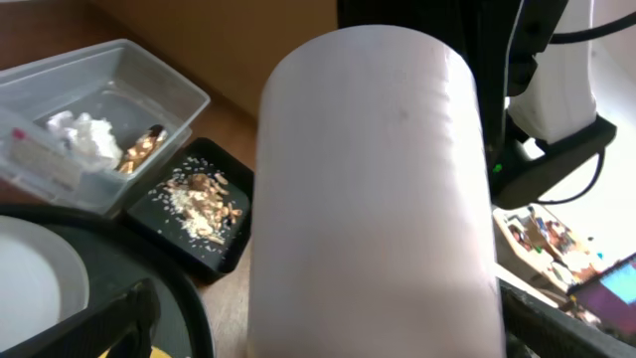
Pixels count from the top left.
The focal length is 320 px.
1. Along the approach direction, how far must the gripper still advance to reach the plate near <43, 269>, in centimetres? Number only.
20.3
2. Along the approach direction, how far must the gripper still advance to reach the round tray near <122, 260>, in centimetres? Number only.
26.0
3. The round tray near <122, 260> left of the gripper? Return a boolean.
True
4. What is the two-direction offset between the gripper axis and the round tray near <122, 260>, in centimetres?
25.7 left, 20.8 down
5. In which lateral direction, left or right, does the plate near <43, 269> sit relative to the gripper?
left
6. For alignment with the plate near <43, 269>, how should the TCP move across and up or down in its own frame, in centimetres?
30.5 left, 17.4 down
